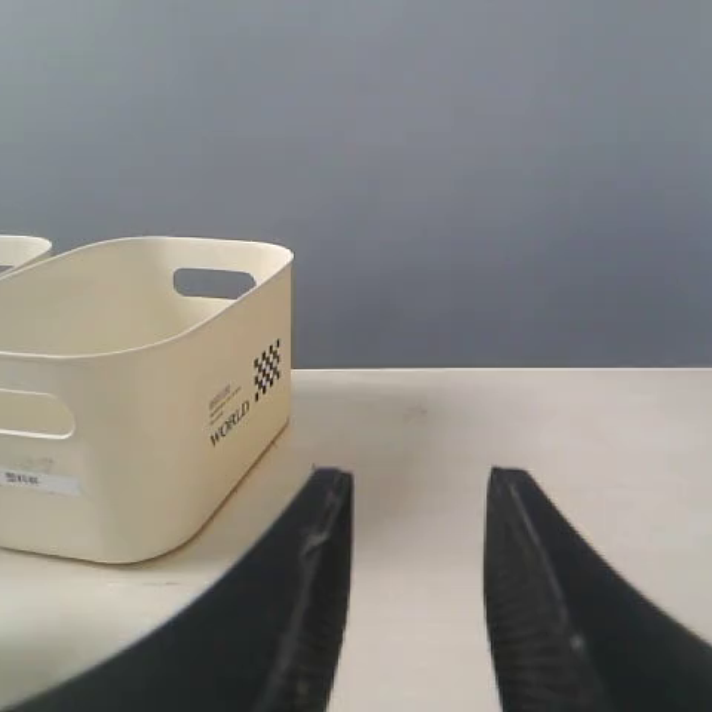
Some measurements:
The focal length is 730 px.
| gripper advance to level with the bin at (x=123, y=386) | 25.8 cm |
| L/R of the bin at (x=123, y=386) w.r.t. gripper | left |
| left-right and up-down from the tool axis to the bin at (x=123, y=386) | left 15.8 cm / down 9.7 cm |
